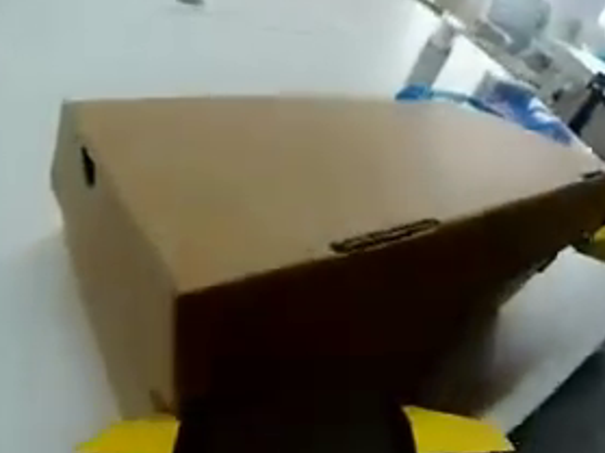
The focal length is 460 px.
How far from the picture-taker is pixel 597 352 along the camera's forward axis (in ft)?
1.205

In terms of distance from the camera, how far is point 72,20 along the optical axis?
419mm

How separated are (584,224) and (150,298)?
0.787ft

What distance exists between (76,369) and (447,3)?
16.725 feet

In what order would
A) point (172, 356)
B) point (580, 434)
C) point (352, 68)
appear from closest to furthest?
1. point (172, 356)
2. point (580, 434)
3. point (352, 68)

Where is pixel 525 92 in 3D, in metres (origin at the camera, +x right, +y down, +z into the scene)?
(0.347, -0.206, 0.629)

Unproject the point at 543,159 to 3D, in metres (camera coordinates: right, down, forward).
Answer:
(0.138, -0.038, 0.235)

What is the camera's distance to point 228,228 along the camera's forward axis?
121 mm

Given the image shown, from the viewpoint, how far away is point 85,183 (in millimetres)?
148

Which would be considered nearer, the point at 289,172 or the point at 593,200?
the point at 289,172

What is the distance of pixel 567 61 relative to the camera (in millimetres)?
2010

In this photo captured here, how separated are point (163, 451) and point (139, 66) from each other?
39.4 centimetres

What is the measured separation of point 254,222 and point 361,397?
16.5 cm

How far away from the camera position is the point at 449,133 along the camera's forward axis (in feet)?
0.813

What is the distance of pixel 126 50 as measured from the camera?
0.410m

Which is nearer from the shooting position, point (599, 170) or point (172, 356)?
point (172, 356)

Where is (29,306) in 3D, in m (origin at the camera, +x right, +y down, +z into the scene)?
(-0.144, 0.044, 0.209)

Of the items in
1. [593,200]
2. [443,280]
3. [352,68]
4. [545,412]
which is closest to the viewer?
[443,280]

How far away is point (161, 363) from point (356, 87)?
479mm

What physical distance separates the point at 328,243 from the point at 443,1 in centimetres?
510.1

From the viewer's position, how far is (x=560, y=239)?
0.217 metres

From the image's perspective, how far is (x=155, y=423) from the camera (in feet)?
0.308

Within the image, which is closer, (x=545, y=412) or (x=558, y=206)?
(x=558, y=206)
